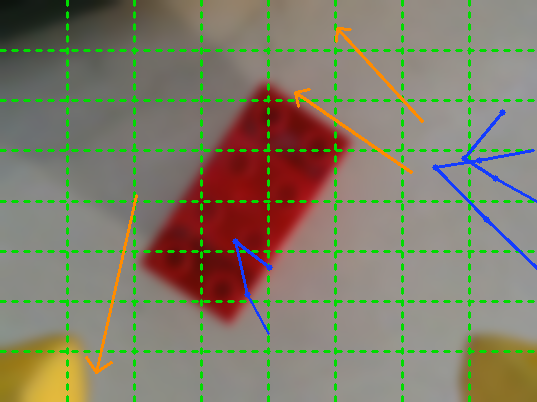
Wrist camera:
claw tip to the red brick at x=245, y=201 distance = 6.2 cm
